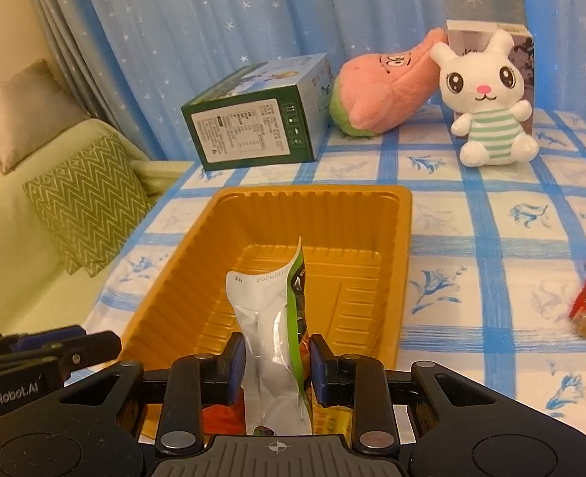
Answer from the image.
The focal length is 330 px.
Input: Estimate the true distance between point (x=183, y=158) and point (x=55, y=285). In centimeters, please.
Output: Close to 70.8 centimeters.
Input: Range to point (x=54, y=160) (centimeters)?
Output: That's 98.2 centimeters.
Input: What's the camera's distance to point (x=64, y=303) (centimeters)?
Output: 93.3 centimeters.
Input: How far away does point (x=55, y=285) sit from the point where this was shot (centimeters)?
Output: I'd estimate 102.1 centimeters.
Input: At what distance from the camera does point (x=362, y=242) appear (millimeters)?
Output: Around 347 millimeters.
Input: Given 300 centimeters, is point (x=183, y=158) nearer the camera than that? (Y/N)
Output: Y
